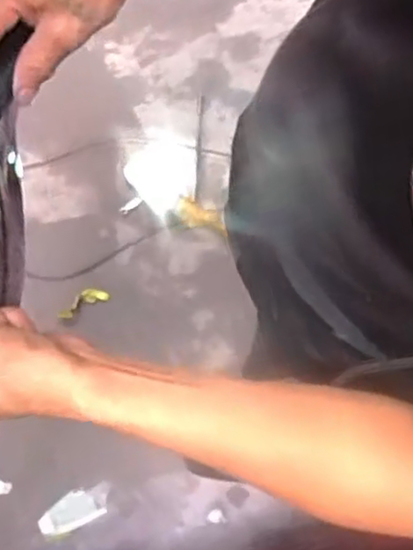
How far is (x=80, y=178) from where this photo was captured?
1.517 m

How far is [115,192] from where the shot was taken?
59.48 inches

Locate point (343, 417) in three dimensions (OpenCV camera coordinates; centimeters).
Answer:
(8.5, 8.8, 39.6)

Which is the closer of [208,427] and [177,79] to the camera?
[208,427]

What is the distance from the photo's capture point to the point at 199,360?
1390mm

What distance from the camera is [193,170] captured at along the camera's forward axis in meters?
1.518

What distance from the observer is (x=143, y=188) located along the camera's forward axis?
1510 millimetres

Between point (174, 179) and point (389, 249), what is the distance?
119.3cm

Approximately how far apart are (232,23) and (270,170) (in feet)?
4.089

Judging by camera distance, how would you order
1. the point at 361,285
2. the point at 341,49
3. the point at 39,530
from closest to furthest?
1. the point at 341,49
2. the point at 361,285
3. the point at 39,530

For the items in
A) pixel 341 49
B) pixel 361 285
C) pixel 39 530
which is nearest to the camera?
pixel 341 49

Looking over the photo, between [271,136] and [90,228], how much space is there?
107.3cm

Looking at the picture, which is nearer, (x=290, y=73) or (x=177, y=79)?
(x=290, y=73)

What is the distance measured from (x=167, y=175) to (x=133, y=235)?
16.4 cm

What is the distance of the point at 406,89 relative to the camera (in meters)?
0.315

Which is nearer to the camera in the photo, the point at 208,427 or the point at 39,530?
the point at 208,427

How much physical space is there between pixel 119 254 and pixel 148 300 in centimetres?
12.4

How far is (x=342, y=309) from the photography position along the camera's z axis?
0.445 m

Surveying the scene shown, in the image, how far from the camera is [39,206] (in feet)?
4.904

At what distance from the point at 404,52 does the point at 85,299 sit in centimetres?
120.2

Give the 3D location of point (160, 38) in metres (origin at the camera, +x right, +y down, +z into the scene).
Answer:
(-0.108, -0.562, 1.581)

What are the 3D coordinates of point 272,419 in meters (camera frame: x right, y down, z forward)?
(0.041, 0.090, 0.400)

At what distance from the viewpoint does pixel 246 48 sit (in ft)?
5.106
